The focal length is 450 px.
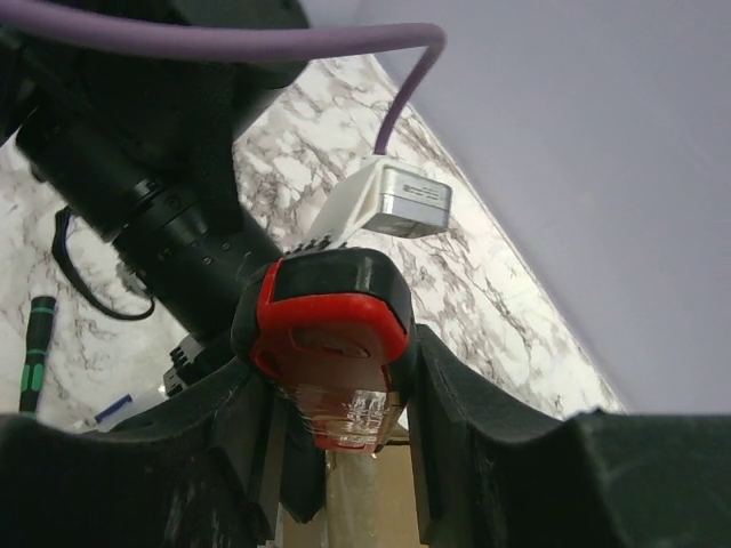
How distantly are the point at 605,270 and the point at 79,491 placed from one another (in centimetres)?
58.3

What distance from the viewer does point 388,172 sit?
0.690 feet

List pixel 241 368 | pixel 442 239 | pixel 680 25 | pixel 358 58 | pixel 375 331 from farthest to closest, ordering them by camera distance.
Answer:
pixel 358 58
pixel 442 239
pixel 680 25
pixel 241 368
pixel 375 331

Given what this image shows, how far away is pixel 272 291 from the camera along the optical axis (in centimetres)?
8.0

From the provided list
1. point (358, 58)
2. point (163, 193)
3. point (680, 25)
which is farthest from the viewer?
point (358, 58)

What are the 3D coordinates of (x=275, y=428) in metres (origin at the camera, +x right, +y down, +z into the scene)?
(-0.022, 0.035, 0.104)

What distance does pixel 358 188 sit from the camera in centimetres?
21.7

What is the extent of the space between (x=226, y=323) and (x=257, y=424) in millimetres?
101

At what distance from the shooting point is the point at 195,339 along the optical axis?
19.7 centimetres

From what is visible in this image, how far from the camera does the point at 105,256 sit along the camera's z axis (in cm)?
41.8

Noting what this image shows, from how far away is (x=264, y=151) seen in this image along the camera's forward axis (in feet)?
1.83

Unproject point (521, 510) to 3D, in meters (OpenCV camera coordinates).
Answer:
(0.014, 0.022, 0.042)

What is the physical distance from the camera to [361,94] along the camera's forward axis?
69.4 cm

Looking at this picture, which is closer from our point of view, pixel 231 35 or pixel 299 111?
pixel 231 35

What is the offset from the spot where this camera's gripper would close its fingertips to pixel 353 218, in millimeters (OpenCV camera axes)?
(-1, -46, 55)

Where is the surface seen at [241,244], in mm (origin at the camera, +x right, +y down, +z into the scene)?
(-54, -14, 189)

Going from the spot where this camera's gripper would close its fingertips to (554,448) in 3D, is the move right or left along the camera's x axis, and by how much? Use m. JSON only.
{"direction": "right", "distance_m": 0.020}

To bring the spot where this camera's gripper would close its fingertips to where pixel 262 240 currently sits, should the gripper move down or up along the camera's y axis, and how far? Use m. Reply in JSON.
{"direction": "up", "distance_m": 0.036}

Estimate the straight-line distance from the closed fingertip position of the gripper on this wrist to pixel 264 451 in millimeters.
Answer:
60

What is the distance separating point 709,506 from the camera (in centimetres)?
2.9

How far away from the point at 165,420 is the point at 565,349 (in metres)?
0.56

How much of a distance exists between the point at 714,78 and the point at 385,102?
428 mm

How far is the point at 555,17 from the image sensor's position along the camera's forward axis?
1.665 ft

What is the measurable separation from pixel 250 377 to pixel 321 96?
2.064 feet

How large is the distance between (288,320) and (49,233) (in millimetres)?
440

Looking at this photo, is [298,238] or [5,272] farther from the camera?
[298,238]
